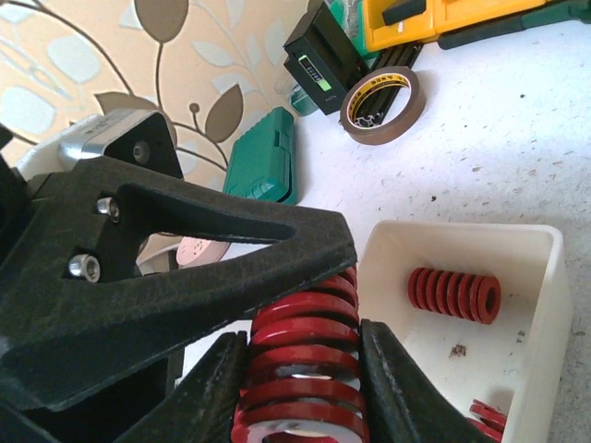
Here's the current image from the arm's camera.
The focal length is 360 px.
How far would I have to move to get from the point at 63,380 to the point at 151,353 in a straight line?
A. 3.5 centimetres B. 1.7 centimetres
B
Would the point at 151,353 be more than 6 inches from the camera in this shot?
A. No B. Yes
A
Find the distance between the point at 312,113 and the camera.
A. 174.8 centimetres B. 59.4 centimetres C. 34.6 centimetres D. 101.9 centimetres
B
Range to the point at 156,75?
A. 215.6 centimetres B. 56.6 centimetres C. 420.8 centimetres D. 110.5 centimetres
B
